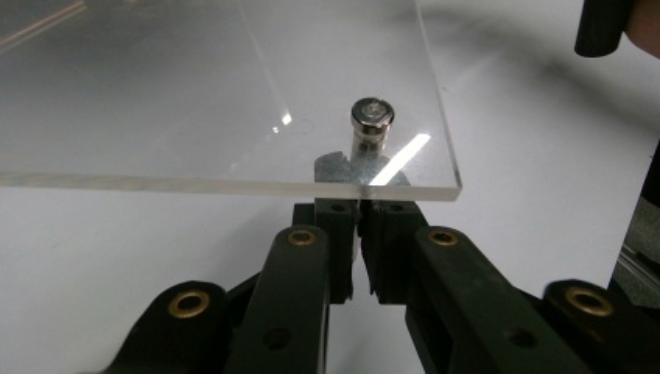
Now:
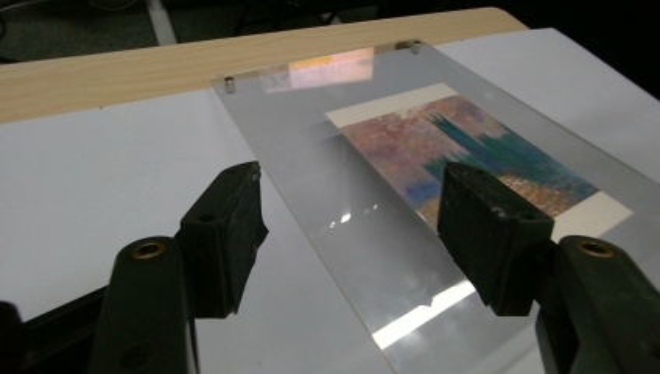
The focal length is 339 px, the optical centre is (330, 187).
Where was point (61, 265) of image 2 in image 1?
out of view
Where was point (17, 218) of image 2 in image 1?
out of view
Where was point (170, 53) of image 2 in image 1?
out of view
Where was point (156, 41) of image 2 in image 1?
out of view
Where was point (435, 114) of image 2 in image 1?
out of view
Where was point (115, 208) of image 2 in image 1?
out of view
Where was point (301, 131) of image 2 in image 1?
out of view
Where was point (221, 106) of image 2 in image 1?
out of view
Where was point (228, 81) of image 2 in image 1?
out of view
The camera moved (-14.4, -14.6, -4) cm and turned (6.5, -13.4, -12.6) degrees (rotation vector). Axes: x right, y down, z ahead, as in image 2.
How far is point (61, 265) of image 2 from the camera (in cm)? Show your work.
In image 1: out of view, so can't triangulate
Estimated depth ≈ 19.6 cm
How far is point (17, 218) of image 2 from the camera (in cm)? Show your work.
In image 1: out of view, so can't triangulate
Estimated depth ≈ 20.6 cm
